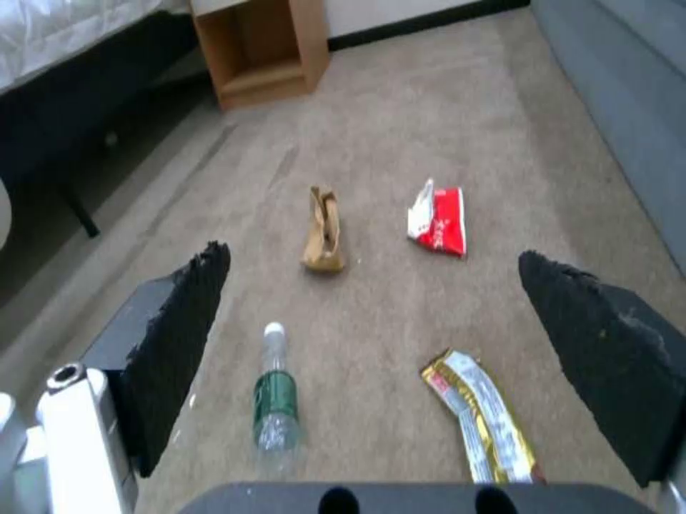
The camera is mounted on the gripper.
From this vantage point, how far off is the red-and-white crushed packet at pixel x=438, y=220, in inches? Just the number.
25.6

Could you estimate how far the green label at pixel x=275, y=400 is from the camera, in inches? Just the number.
17.3

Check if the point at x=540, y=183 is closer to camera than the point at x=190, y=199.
yes

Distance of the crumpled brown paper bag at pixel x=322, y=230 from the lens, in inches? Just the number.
25.5

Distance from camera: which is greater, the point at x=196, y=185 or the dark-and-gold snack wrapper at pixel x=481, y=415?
point at x=196, y=185

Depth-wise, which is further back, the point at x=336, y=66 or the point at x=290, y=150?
point at x=336, y=66

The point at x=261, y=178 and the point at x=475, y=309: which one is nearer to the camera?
point at x=475, y=309

